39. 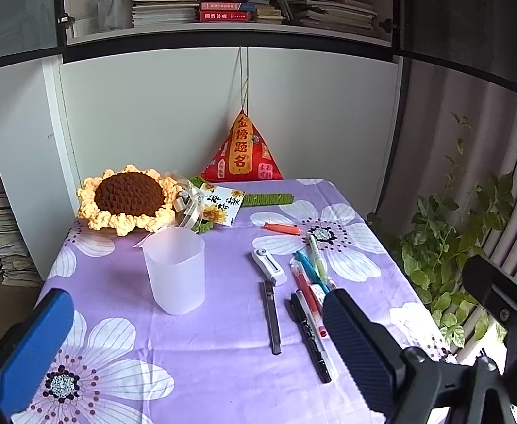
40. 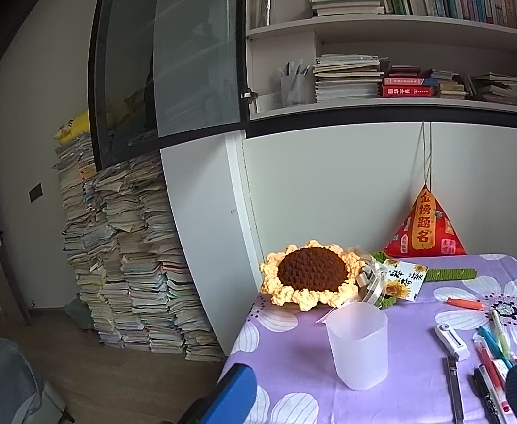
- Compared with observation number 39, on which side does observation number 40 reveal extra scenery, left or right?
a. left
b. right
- a
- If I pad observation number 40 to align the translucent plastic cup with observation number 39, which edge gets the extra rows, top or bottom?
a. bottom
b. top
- a
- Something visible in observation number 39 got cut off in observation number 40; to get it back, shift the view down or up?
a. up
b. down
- b
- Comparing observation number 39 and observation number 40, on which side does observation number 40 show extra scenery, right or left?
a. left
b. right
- a
